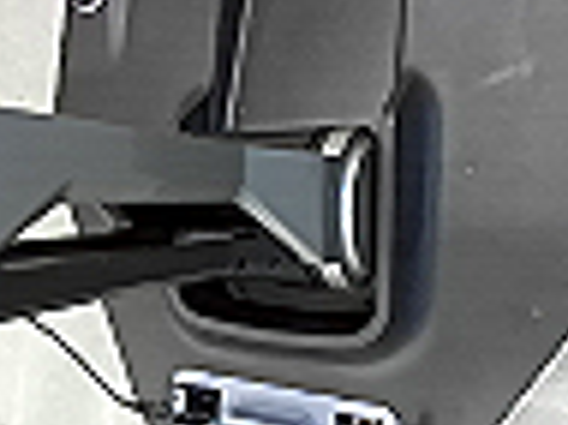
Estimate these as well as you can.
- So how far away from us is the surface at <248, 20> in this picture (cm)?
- I'd say 56.7 cm.
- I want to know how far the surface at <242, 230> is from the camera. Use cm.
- 34.8 cm, roughly.
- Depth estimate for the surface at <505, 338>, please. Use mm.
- Close to 371 mm.
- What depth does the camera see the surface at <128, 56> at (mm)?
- I'd estimate 599 mm.
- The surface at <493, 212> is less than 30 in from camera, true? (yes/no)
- Yes
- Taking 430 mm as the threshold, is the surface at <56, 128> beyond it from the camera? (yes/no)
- No
